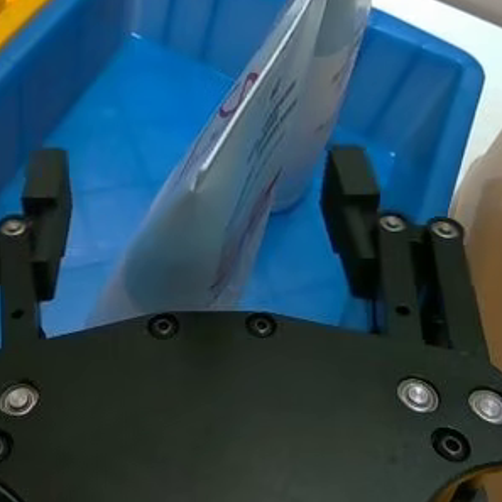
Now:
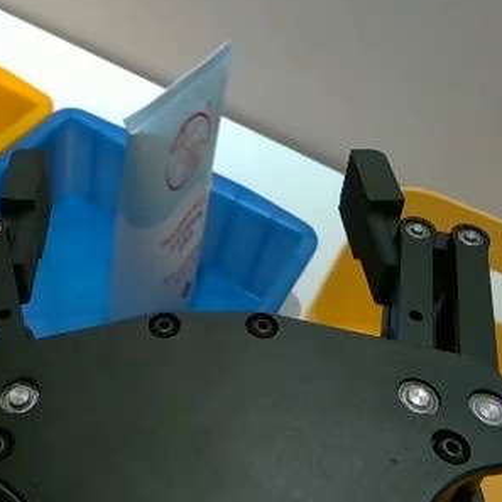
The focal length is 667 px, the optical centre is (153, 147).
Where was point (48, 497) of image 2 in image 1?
on the gripper
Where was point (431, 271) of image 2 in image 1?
on the gripper
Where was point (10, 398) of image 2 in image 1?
on the gripper
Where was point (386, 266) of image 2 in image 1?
on the gripper
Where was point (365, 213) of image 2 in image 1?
on the gripper
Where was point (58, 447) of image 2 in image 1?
on the gripper
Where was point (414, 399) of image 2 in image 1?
on the gripper
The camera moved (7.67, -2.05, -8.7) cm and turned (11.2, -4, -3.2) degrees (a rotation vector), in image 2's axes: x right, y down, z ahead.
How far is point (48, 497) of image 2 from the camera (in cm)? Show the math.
In image 1: it moves with the camera, so can't triangulate
Depth by eye ~ 10.4 cm
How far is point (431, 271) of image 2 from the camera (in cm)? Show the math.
In image 1: it moves with the camera, so can't triangulate
Depth by eye ~ 14.3 cm
